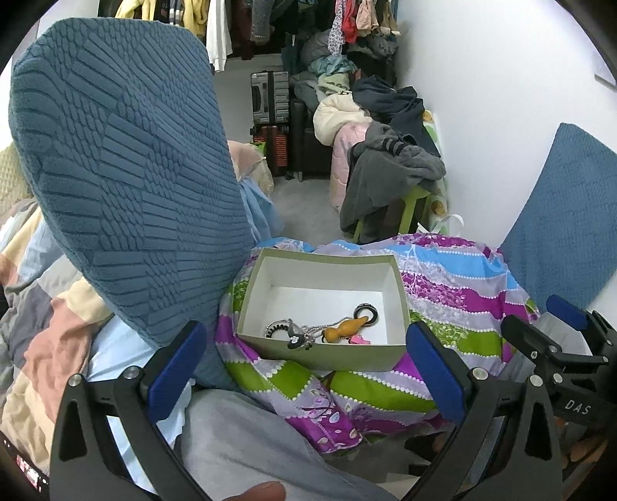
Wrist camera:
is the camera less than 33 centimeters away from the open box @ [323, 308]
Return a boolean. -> False
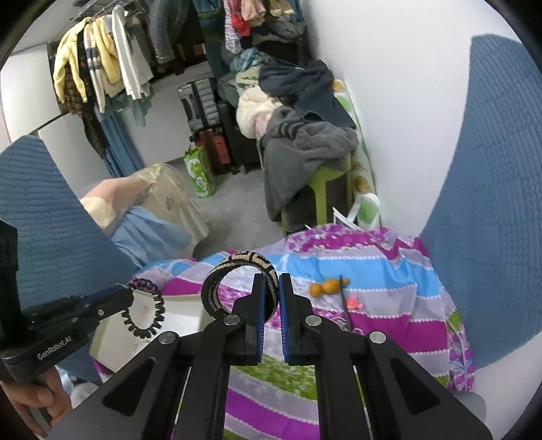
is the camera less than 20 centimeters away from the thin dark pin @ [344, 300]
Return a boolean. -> False
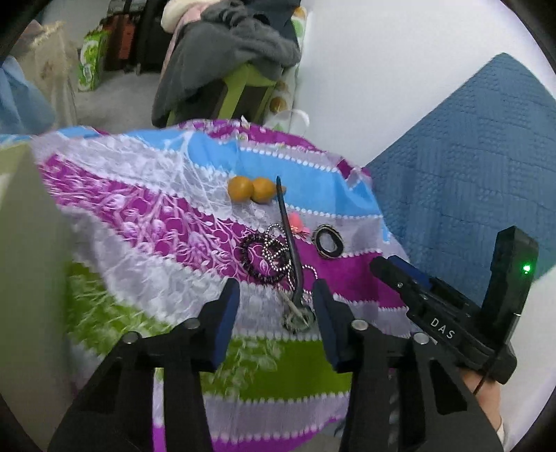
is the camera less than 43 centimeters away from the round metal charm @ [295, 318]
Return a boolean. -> True
